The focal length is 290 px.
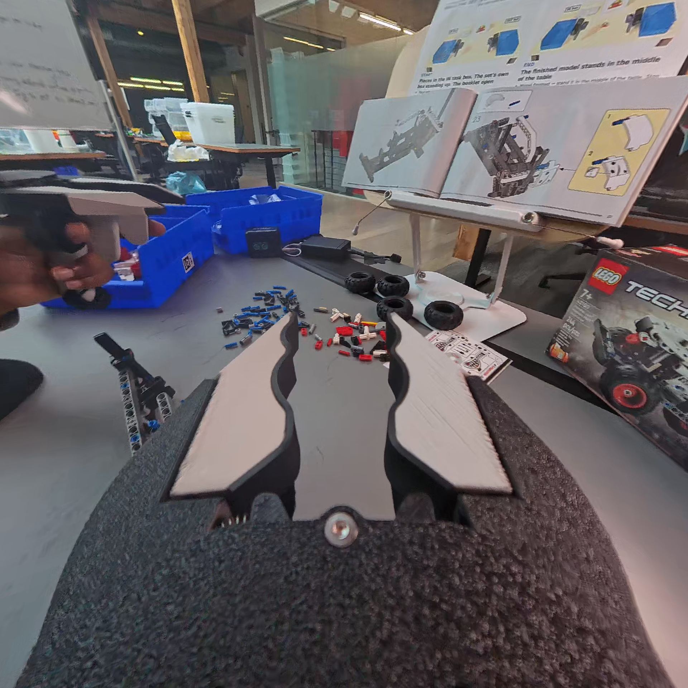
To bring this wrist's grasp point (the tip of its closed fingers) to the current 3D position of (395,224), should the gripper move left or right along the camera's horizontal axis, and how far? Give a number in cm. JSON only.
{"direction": "right", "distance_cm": 64.3}

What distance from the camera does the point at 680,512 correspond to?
0.743ft

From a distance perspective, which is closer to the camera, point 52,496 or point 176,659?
point 176,659

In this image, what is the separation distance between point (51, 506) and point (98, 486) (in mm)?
30

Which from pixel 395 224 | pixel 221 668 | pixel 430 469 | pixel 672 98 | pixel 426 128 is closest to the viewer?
pixel 221 668

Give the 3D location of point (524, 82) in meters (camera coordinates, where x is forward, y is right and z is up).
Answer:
(0.330, 0.206, 0.298)

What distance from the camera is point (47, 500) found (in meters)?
0.23

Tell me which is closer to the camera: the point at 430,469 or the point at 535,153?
the point at 430,469

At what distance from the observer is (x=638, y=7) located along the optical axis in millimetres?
272

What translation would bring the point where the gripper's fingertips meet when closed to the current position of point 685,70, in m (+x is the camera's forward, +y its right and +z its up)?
(0.105, 0.305, 0.230)

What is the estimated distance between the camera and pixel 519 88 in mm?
324

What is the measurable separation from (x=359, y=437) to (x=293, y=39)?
6.71 meters

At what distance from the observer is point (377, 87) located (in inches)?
157.19

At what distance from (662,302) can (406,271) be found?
40.7 cm

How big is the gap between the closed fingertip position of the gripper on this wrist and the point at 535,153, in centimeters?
33.3

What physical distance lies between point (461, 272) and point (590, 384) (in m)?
2.22

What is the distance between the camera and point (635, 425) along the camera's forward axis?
286 millimetres

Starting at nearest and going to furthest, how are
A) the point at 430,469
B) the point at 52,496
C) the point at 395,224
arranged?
the point at 430,469
the point at 52,496
the point at 395,224

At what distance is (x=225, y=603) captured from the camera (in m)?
0.04

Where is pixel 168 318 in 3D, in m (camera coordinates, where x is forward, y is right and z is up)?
(0.451, -0.275, 0.041)

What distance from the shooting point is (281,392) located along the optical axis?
8.9 centimetres

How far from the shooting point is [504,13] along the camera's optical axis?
1.112ft

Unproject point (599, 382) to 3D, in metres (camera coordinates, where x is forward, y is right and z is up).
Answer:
(0.316, 0.280, -0.042)

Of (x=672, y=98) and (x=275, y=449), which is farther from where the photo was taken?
(x=672, y=98)

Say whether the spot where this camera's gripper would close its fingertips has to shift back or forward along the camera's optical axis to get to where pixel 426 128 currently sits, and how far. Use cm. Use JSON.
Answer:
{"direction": "forward", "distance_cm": 23.4}

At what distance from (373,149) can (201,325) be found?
381mm

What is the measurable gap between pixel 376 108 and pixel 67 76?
233.8cm
